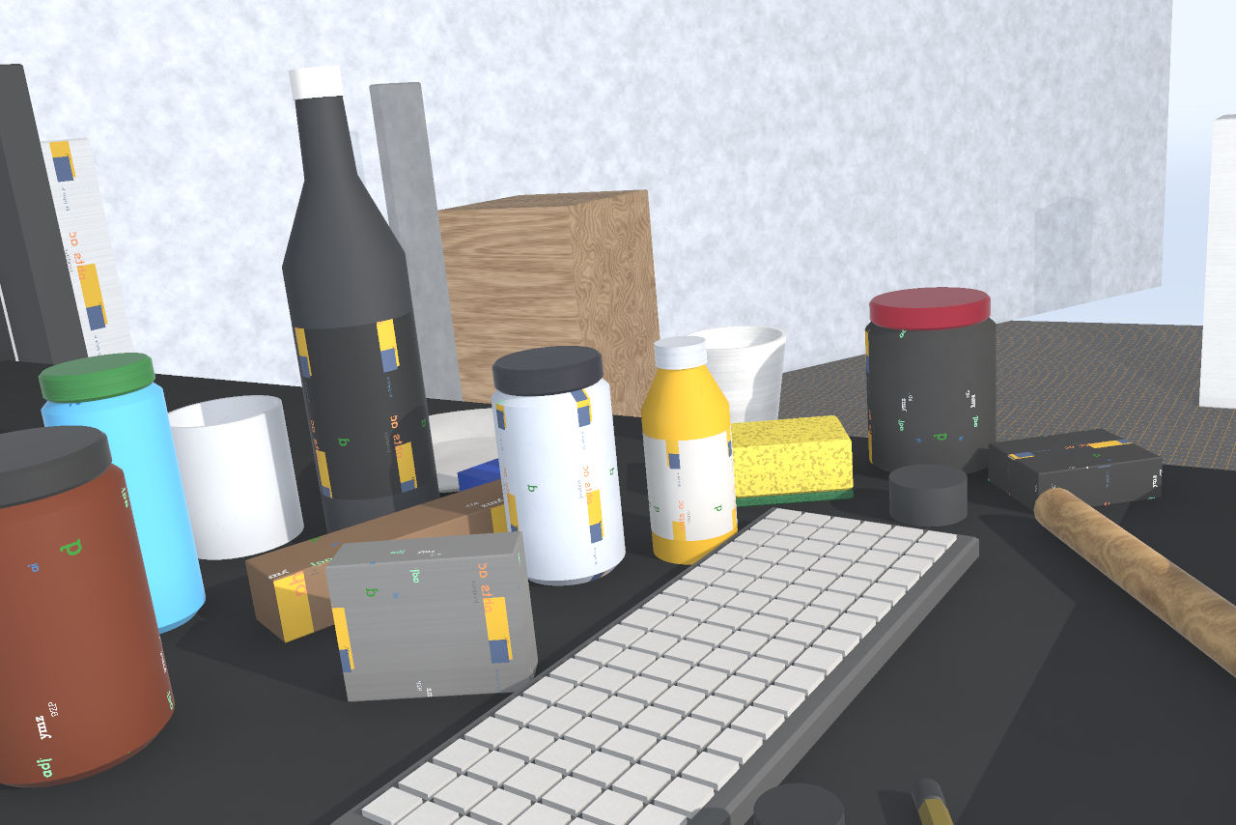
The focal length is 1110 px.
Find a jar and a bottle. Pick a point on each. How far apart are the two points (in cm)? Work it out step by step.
Jar: at (931, 379), depth ≈ 72.2 cm
Bottle: at (352, 326), depth ≈ 66.8 cm
Gap in the image plane ≈ 36.5 cm
Depth gap = 72.2 - 66.8 = 5.4 cm
Total distance = sqrt(gap in the image plane^2 + depth gap^2) = sqrt(36.5^2 + 5.4^2) = 36.9 cm
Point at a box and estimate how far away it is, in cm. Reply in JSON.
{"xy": [1076, 468], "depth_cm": 67.2}
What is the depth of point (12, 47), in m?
2.97
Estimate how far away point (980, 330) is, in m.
0.72
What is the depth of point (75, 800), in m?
0.47
